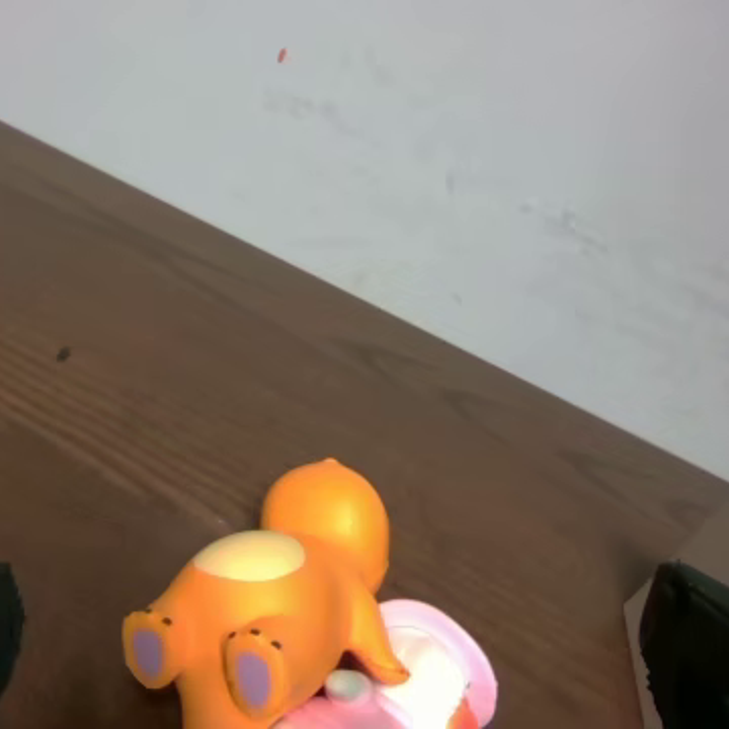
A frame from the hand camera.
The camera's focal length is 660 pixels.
Q1. Which way would a fan aimed from the orange toy at (246,634) at the pink-white toy at (444,699) push the air, right or left as seen by the camera?
A1. Right

Q2. Suppose the pink-white toy at (444,699) stays put and the orange toy at (246,634) gets nudged toward it. Seen from the camera, does the orange toy at (246,634) slide left or right?
A2. Right

